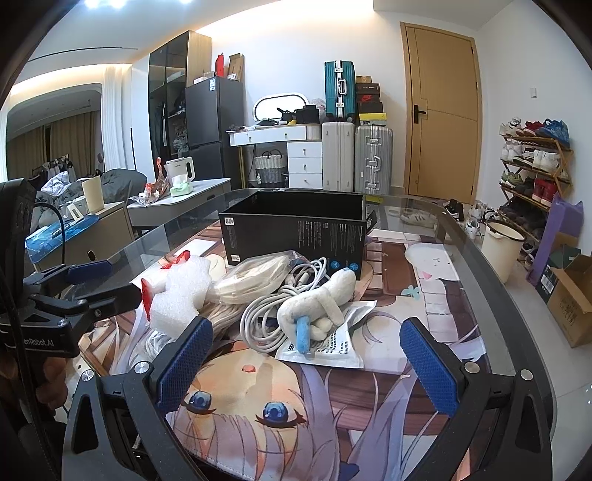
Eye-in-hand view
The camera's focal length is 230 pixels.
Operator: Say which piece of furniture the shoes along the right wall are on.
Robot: A wooden shoe rack.
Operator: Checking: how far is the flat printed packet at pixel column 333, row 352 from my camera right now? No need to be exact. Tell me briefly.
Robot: Maybe 16 cm.
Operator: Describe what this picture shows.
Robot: A gripper with blue pads reaches over a table with an anime-style printed surface holding a black box, coiled white cables, a plush toy and other small items, in a room with suitcases, a desk, a door and a shoe rack.
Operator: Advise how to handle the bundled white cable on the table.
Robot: Grip the whole bundle gently around its coils and lift slowly so it doesn't snag or drag nearby items.
